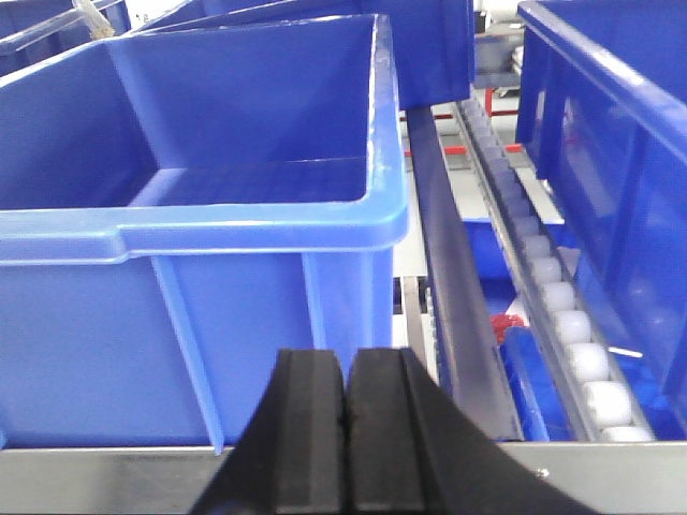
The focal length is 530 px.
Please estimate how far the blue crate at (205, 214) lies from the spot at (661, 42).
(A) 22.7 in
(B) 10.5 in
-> (A)
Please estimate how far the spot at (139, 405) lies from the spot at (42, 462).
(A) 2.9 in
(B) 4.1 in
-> (A)
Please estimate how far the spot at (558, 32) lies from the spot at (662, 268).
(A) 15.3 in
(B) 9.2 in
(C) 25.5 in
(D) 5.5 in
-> (B)
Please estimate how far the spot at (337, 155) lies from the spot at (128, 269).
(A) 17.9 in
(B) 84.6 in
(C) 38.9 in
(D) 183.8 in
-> (A)
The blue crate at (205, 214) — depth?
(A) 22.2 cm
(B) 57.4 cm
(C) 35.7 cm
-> (A)
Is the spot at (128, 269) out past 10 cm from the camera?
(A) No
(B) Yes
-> (B)
